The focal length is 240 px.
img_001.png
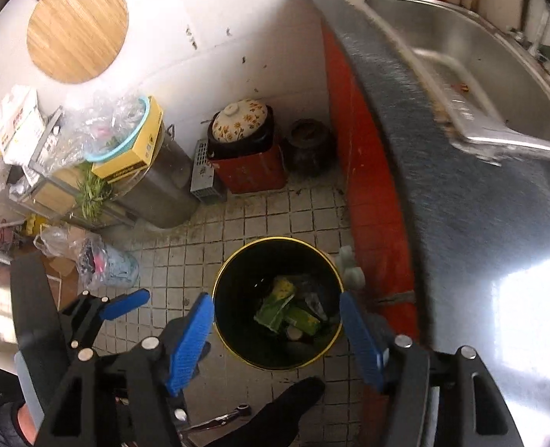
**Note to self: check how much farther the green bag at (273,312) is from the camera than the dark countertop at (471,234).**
445 millimeters

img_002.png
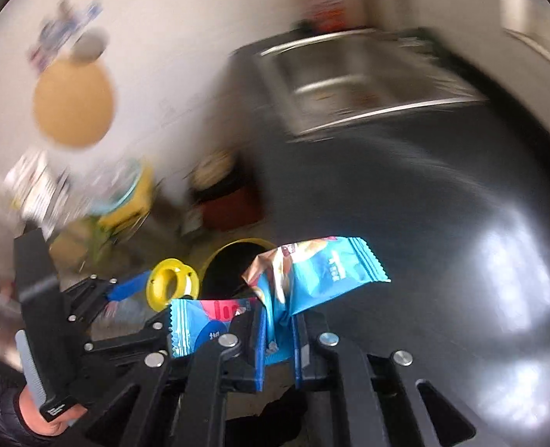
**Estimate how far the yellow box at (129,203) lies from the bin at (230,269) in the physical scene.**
575 millimeters

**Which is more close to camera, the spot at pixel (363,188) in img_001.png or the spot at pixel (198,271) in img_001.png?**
the spot at pixel (363,188) in img_001.png

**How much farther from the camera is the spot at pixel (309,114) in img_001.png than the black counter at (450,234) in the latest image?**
752 millimeters

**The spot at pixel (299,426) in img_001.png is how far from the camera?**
673 millimeters

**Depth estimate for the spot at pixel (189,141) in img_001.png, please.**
1090 millimeters

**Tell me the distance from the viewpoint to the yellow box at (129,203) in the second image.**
877 millimeters

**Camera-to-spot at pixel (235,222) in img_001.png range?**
1057 millimeters

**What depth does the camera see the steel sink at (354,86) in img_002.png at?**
655 millimeters

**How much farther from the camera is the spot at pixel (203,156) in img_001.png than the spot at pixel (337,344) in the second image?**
969 millimeters

